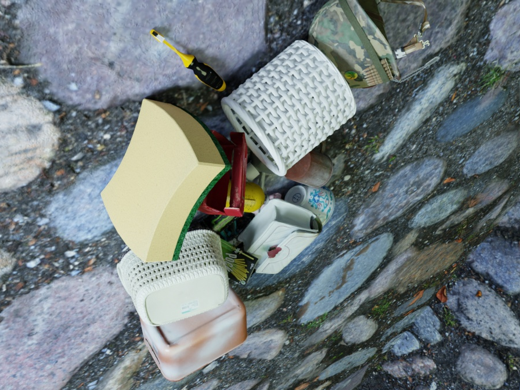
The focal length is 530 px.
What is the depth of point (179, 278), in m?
1.137
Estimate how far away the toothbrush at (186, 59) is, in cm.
93.1
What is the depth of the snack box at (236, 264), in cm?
132.1
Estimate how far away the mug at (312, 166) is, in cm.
129.0
